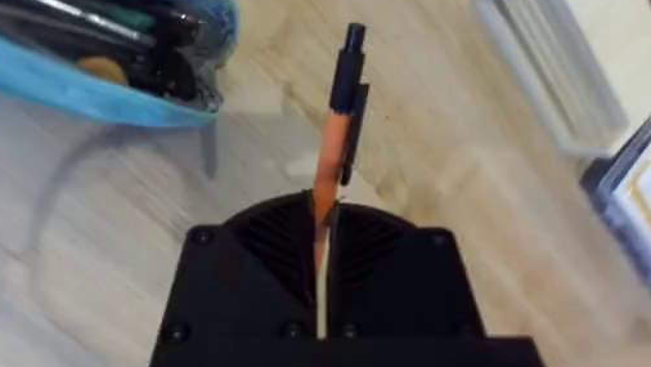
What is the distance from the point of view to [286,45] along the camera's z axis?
357 mm

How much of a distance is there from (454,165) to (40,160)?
326mm

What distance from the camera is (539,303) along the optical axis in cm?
48.2

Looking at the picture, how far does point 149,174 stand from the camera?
33.4 centimetres

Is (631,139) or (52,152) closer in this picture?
(52,152)

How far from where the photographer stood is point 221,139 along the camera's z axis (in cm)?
34.9

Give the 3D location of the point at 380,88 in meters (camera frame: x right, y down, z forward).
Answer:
(0.045, -0.079, 0.389)

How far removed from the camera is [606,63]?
40.1 cm

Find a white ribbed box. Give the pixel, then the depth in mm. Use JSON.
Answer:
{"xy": [550, 58], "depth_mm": 420}

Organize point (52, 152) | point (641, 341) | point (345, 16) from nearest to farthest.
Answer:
point (52, 152), point (345, 16), point (641, 341)

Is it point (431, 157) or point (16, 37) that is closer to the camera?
point (16, 37)

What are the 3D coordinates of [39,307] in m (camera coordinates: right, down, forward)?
(-0.195, 0.084, 0.320)

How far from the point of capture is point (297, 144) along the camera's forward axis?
1.215ft

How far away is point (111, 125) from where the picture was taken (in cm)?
32.1

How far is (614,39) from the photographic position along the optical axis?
1.315 ft

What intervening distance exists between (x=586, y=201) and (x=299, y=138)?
12.33 inches

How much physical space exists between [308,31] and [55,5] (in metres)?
0.17

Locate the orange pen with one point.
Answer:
[331,153]

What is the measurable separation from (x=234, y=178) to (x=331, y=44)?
130 mm
